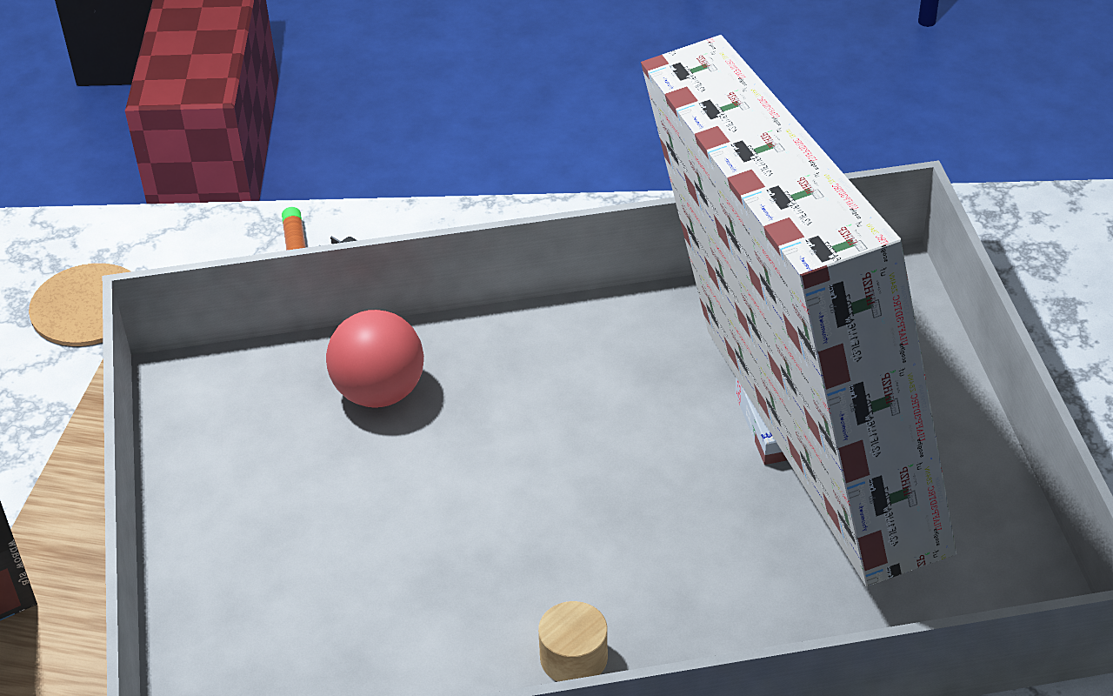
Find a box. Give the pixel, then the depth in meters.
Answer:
[805, 306], 0.976 meters

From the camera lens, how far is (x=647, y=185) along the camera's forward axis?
2.72m

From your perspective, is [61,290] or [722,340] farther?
[61,290]

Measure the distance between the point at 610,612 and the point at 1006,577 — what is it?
0.25 meters

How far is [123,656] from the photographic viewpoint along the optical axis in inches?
42.83

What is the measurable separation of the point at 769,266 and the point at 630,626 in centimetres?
26.1

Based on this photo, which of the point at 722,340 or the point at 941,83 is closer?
the point at 722,340

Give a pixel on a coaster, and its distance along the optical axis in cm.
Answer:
(72, 304), 138.2 cm

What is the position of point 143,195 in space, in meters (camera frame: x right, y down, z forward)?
(-0.601, -0.222, 2.736)

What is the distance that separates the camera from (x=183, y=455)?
1274mm

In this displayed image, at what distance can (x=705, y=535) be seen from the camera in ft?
3.98

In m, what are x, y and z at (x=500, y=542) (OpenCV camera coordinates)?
(-0.036, 0.125, 1.213)

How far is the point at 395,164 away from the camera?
277.0 centimetres

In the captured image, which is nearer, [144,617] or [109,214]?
[144,617]

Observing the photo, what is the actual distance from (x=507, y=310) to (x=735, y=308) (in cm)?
23.1

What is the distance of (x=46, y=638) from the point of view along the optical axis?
1.17 meters

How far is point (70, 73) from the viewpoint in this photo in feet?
9.69

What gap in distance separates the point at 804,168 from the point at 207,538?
46.1 centimetres

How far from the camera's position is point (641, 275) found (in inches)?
54.34
